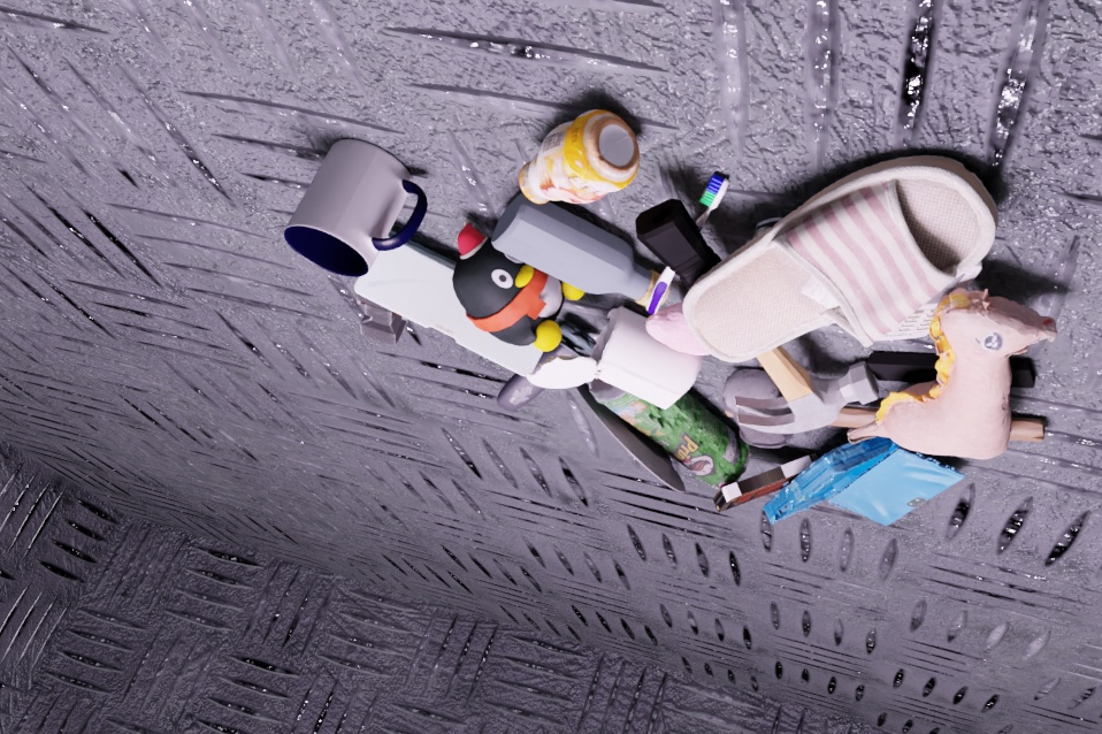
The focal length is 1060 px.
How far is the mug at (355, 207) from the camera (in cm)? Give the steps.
Edges: (392, 154), (328, 271)
Physical size across the line of sight ~ 11.9 cm
Apparent size = sqrt((392 - 328)**2 + (271 - 154)**2) = 133 px
Depth = focal length * physical size / apparent size = 1060 * 11.9 / 133 = 94.8 cm
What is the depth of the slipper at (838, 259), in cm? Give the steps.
Edges: (703, 355), (984, 185)
Physical size across the line of sight ~ 24.6 cm
Apparent size = sqrt((984 - 703)**2 + (355 - 185)**2) = 328 px
Depth = focal length * physical size / apparent size = 1060 * 24.6 / 328 = 79.5 cm
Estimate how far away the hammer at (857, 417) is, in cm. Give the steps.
Edges: (724, 388), (1042, 441)
Physical size across the line of sight ~ 33.1 cm
Apparent size = sqrt((1042 - 724)**2 + (441 - 388)**2) = 322 px
Depth = focal length * physical size / apparent size = 1060 * 33.1 / 322 = 109.0 cm
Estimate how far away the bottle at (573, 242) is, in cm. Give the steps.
Edges: (498, 219), (652, 286)
Physical size across the line of sight ~ 15.2 cm
Apparent size = sqrt((652 - 498)**2 + (286 - 219)**2) = 168 px
Depth = focal length * physical size / apparent size = 1060 * 15.2 / 168 = 95.9 cm
